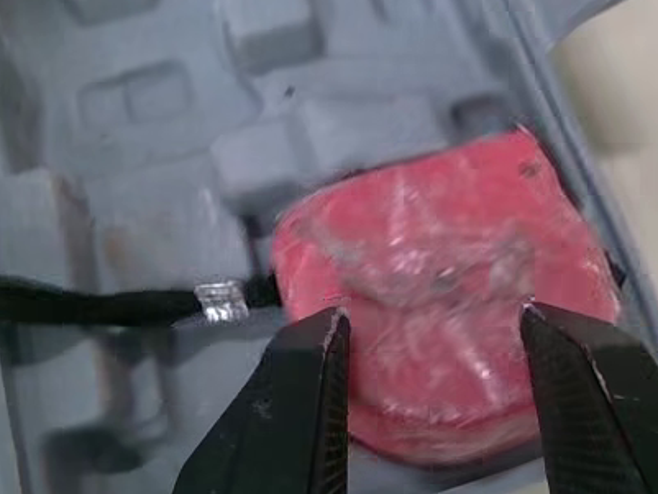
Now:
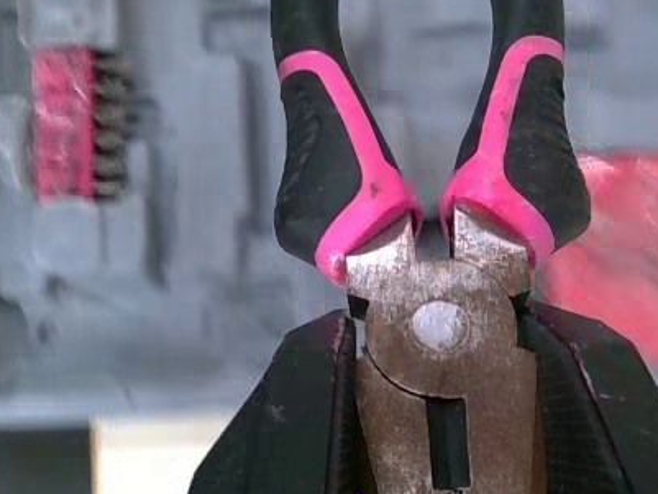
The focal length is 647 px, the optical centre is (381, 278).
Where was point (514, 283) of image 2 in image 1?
moved
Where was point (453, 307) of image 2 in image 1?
moved
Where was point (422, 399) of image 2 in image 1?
moved
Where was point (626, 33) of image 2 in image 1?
[353, 37]
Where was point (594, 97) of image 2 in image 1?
[332, 113]
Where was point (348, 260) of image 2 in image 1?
moved
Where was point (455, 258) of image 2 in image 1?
moved
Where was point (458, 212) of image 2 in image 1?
moved
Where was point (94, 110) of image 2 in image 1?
out of view
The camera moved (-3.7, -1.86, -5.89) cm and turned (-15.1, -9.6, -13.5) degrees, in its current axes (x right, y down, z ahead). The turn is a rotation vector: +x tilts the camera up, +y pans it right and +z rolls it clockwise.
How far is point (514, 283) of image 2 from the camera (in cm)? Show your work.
Same point in image 1: it moved, so can't triangulate
Depth ~ 8.9 cm
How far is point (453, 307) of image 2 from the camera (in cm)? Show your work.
Same point in image 1: it moved, so can't triangulate
Depth ~ 8.6 cm
